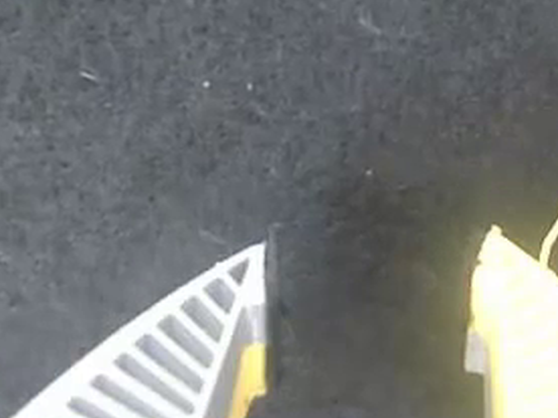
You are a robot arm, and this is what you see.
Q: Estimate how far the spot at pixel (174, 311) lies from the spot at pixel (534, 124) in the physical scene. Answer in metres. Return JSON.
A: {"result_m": 0.058}
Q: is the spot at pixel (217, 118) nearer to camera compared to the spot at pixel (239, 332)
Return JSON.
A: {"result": false}
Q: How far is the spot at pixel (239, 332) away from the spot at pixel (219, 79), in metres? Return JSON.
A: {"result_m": 0.040}
